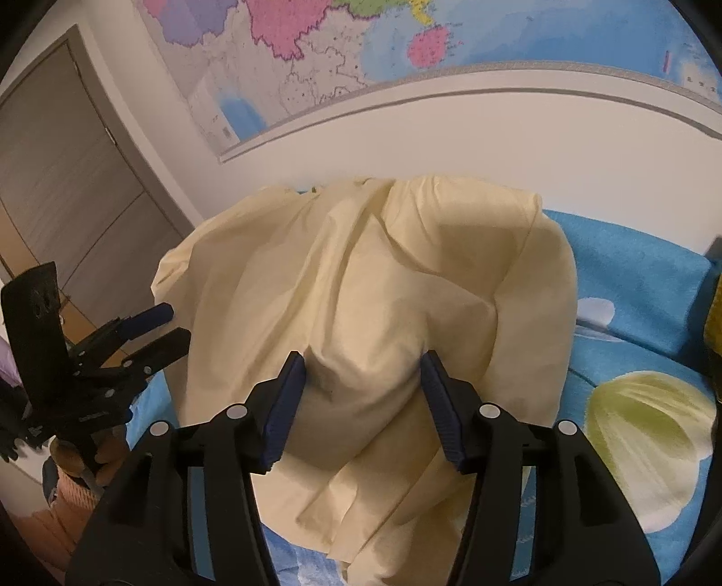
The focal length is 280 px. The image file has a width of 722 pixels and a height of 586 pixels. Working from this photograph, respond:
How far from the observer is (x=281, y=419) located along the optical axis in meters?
0.080

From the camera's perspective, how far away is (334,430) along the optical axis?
101 mm

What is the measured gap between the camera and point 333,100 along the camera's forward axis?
21.5 cm

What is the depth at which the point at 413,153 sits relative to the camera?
0.215 metres

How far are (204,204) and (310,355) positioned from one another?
38.39 inches

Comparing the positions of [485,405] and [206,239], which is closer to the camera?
[485,405]

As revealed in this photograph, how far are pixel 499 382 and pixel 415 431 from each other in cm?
3.8

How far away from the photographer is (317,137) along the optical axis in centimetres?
26.8

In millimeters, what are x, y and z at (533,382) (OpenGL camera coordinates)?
(65, -35, -89)

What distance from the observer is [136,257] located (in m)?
0.909

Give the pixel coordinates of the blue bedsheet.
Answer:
(632, 289)

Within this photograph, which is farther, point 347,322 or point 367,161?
point 367,161

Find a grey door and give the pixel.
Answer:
[59, 189]

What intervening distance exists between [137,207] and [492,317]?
1.360 meters

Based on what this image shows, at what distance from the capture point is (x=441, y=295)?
0.380ft

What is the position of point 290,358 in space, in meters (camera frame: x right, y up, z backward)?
(-0.030, -0.027, -0.108)

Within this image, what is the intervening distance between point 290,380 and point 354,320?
3.7cm

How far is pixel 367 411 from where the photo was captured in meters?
0.102

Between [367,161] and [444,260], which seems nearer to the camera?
[444,260]
